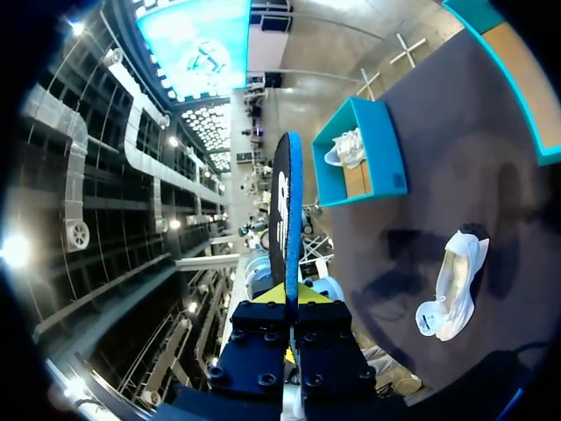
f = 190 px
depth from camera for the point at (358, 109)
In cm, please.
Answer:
About 43.6 cm.
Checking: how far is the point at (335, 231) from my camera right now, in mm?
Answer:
About 1001 mm.
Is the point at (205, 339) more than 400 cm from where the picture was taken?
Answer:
Yes.
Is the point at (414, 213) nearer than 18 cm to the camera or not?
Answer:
No.
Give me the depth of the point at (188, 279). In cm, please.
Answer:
About 572.0 cm.
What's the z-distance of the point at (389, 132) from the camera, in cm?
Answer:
About 45.8 cm.
